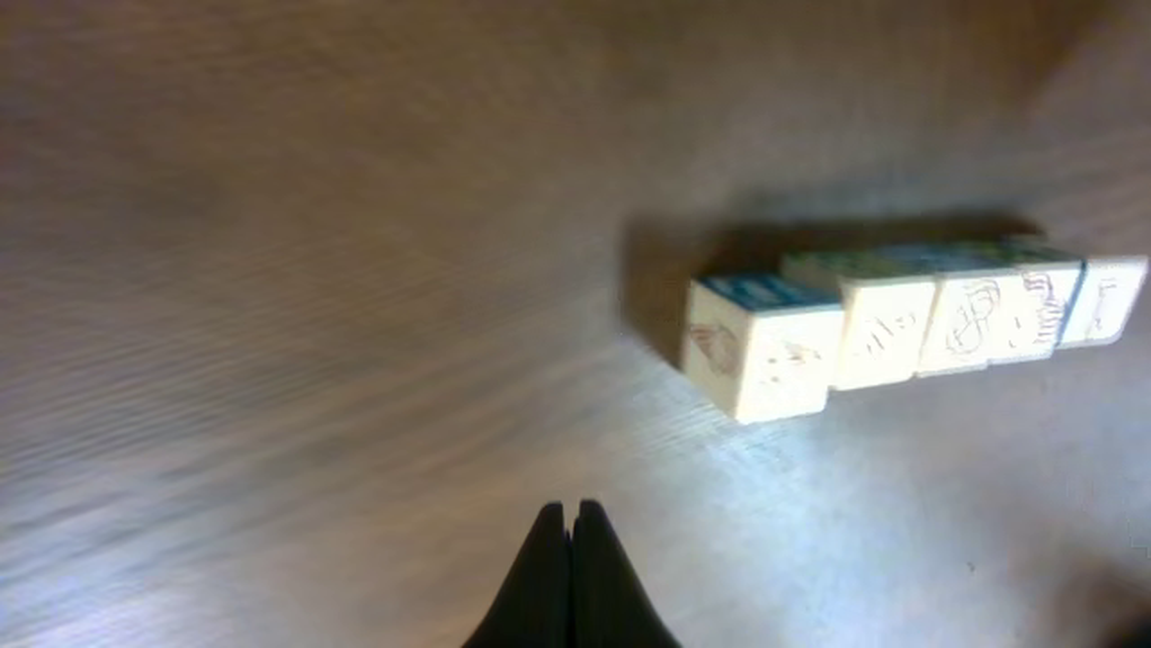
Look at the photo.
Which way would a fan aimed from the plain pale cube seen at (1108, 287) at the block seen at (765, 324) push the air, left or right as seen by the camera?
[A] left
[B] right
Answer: A
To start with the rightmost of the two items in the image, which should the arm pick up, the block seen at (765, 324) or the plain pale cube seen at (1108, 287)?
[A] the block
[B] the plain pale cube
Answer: B
